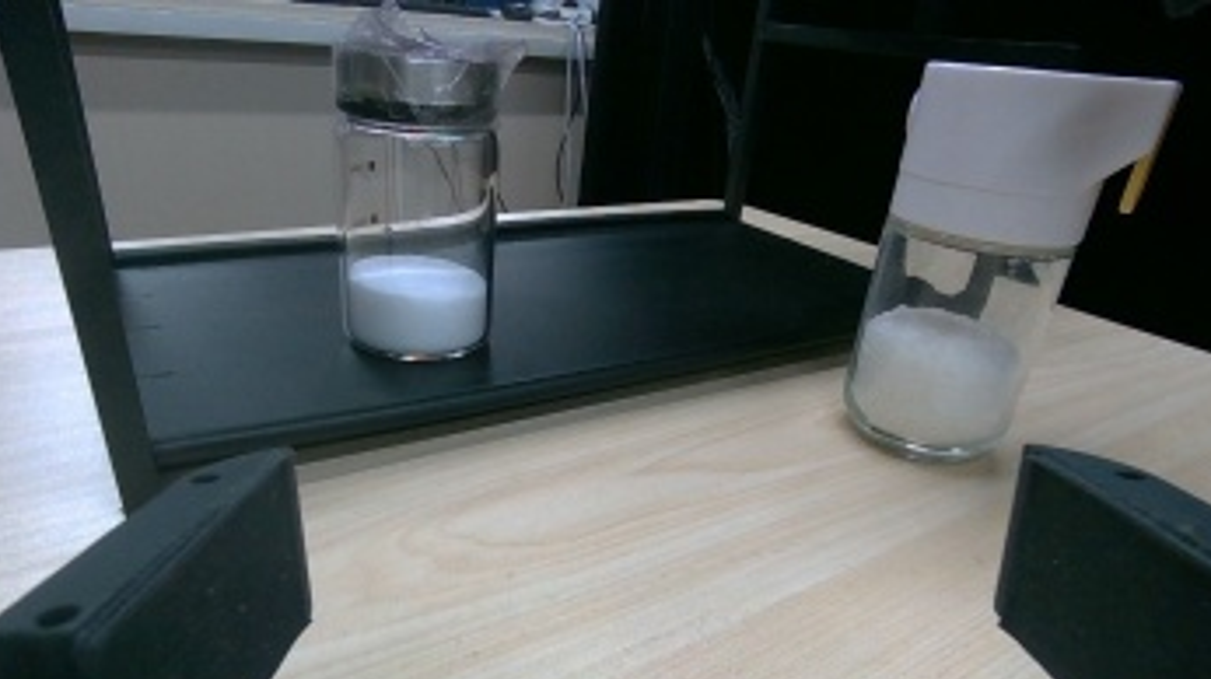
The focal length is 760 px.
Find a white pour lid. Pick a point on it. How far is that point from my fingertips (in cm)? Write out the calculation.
Where the fingertips would meet: pixel (660, 463), depth ≈ 11.2 cm
White pour lid: pixel (1020, 134), depth ≈ 21.5 cm
Ahead = object depth - fingertip depth = 21.5 - 11.2 = 10.3 cm
Right of the fingertips ≈ 11.3 cm
Down from the fingertips ≈ -8.8 cm
Total distance = √(ahead² + right² + down²) = √(10.3² + 11.3² + (-8.8)²) = 17.6 cm
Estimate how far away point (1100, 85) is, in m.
0.208
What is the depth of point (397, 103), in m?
0.246
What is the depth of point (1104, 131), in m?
0.212
